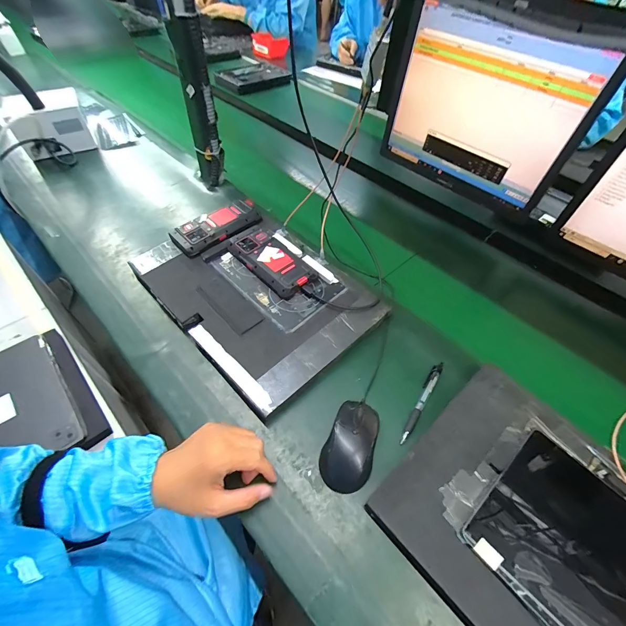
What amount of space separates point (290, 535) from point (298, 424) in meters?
0.124

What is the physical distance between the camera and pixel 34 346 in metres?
0.582

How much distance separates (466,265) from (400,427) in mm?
484

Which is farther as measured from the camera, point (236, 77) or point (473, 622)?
point (236, 77)

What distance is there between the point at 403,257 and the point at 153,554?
0.626 metres

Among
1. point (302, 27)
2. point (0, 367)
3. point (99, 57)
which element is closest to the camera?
point (0, 367)

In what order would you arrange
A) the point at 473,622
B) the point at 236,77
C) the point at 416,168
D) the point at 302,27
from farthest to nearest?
the point at 302,27
the point at 236,77
the point at 416,168
the point at 473,622

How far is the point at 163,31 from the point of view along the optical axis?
1.285 meters

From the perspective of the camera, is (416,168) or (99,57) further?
(99,57)

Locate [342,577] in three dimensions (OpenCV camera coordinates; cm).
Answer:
(3.1, 28.0, 34.3)

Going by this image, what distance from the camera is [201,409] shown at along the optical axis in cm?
44.4

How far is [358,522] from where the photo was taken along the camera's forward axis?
0.373 metres

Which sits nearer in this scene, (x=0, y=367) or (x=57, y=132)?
(x=0, y=367)

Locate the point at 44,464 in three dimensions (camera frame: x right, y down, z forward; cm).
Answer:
(-30.0, 16.9, 36.2)

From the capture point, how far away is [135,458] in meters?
0.361

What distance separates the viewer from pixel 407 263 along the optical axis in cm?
64.2

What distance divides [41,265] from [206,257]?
38.26 inches

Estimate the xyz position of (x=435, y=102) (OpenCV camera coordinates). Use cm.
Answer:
(23.8, -40.9, 62.9)

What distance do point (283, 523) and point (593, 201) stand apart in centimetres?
67.8

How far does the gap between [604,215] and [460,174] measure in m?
0.256

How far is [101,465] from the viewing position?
34.6cm

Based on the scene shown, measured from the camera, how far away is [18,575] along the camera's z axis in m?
0.236

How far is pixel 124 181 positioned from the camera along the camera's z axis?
2.871 ft
